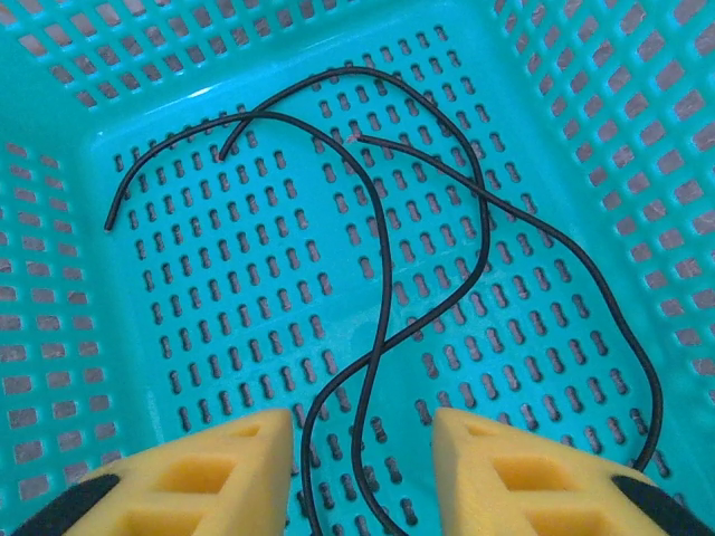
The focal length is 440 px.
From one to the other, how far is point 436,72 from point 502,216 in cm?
7.5

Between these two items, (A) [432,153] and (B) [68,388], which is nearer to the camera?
(B) [68,388]

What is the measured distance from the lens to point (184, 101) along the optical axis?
0.667 feet

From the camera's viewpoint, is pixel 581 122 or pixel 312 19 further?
pixel 312 19

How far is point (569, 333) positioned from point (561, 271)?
25mm

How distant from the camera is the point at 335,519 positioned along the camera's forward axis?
6.29 inches

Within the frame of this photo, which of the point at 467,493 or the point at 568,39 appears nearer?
the point at 467,493

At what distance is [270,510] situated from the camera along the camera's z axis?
7.4cm

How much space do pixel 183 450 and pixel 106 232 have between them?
0.154 m

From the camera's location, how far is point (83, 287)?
0.175 m

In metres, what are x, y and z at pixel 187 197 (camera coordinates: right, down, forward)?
(-0.079, -0.030, 0.197)

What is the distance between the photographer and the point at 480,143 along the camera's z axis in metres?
0.186

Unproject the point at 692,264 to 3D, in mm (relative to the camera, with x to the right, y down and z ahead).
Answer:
(104, 0, 136)

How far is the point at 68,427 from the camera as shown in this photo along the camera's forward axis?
146mm

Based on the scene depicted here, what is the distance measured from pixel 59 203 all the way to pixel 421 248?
0.499 feet

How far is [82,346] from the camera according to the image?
16.4 cm

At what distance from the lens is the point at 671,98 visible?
124 mm
